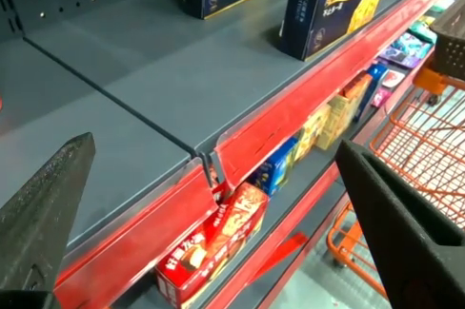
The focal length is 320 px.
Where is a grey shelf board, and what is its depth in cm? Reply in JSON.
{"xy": [192, 70], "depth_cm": 31.9}
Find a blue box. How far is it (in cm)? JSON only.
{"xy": [268, 178], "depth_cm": 66.8}
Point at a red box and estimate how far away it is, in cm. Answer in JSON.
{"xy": [193, 264], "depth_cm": 50.6}
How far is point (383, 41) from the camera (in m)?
0.440
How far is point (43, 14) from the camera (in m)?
0.371
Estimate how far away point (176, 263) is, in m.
0.506
